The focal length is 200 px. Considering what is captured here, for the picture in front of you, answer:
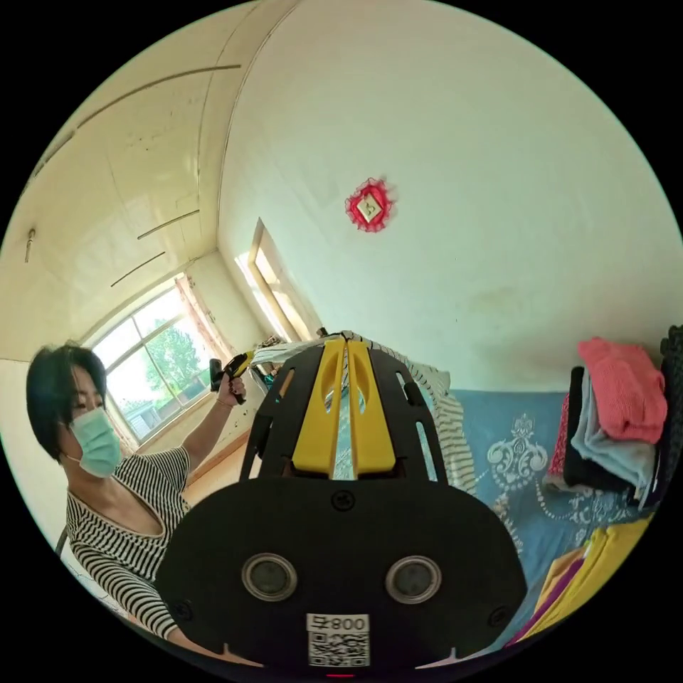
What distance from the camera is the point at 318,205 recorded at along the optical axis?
1.021 metres

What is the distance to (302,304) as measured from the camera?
6.725ft

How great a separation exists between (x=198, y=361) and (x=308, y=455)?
4.002m

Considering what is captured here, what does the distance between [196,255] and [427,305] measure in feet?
13.236

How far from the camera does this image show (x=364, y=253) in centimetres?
100.1

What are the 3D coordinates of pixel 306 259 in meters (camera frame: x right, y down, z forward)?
(-0.261, -0.667, 1.437)

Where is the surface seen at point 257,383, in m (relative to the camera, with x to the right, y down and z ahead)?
(-1.313, 0.577, 2.965)

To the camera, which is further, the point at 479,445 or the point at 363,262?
the point at 363,262

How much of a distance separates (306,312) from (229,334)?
204.7 cm

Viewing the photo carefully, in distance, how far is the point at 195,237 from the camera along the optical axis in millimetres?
2504

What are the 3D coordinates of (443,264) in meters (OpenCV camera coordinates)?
(0.423, -0.336, 0.717)

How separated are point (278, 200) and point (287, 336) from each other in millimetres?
1802

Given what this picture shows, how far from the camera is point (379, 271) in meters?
0.999

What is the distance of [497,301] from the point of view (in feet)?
2.035

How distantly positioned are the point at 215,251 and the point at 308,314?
287.5cm

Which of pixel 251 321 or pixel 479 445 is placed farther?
pixel 251 321

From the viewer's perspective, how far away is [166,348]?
9.479ft

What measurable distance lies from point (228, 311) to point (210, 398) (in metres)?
1.597

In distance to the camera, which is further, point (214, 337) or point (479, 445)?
point (214, 337)

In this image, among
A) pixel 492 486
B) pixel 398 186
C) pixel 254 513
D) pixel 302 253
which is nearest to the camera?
pixel 254 513

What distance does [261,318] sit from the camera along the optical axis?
3423 millimetres

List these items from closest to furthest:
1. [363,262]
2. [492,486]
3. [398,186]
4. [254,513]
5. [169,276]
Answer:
[254,513] → [492,486] → [398,186] → [363,262] → [169,276]

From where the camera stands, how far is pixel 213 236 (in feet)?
9.314
